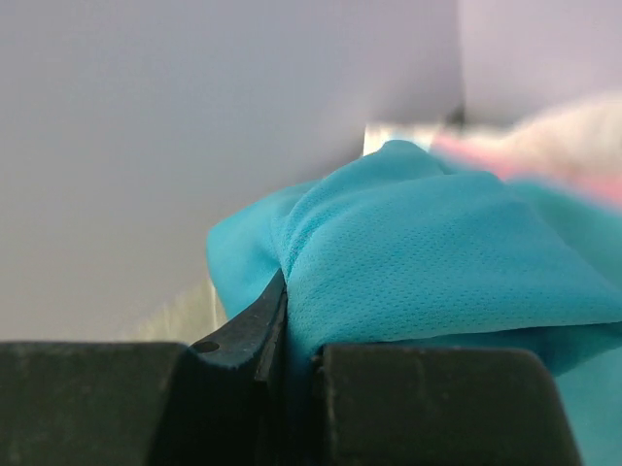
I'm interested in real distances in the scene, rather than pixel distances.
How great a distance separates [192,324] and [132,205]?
152 millimetres

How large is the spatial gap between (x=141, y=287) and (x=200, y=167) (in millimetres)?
170

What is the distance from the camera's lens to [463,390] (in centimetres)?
3.1

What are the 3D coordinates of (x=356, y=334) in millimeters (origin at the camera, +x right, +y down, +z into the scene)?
(8, 22, 82)

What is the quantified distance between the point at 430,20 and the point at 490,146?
14.2 centimetres

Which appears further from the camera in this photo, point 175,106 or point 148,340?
point 148,340

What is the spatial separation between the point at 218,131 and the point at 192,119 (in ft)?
0.083

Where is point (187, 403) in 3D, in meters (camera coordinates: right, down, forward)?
(-0.012, 0.016, 0.036)

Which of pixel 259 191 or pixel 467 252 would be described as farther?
pixel 259 191

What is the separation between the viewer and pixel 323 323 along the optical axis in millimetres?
88

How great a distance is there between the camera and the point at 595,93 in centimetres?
28.0

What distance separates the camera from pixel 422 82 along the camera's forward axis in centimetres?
39.9

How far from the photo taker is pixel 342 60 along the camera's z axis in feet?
1.106

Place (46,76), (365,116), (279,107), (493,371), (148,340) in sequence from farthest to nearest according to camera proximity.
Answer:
1. (148,340)
2. (365,116)
3. (279,107)
4. (46,76)
5. (493,371)

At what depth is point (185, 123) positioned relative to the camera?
1.022ft

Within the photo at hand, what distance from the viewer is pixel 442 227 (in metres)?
0.103

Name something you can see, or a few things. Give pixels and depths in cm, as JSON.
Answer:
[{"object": "soft teal t-shirt", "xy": [437, 263], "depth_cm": 9.4}]

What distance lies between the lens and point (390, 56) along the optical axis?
14.08 inches
